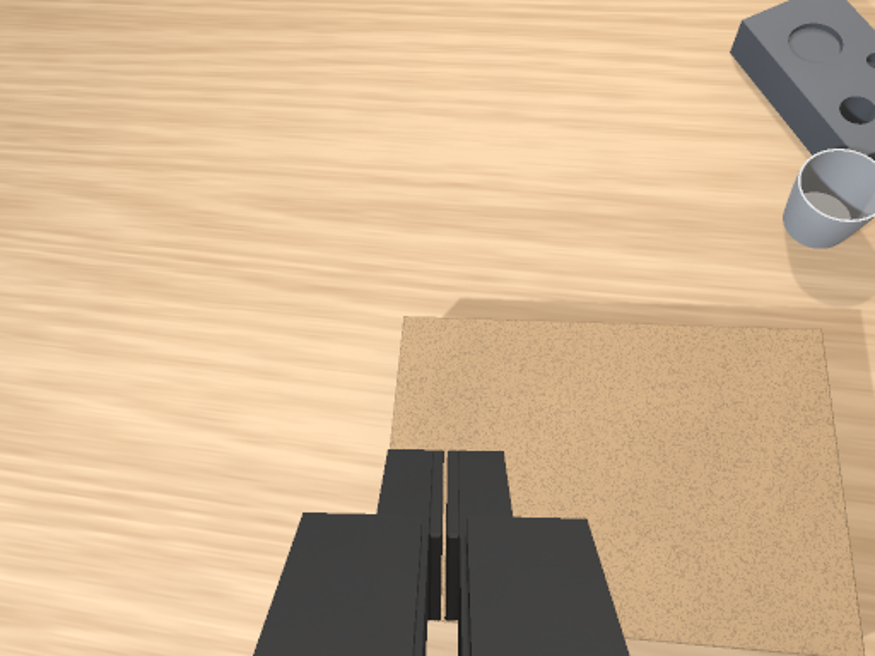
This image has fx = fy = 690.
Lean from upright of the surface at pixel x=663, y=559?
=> About 90 degrees.
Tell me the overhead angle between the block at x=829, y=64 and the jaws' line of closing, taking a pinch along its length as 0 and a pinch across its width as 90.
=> About 66 degrees.
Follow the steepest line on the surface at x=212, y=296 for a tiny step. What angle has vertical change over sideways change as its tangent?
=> About 0 degrees.
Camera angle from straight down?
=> About 23 degrees.
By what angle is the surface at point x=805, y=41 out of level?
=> About 0 degrees.
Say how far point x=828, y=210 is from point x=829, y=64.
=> About 0.09 m.
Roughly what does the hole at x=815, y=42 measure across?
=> About 0.03 m.
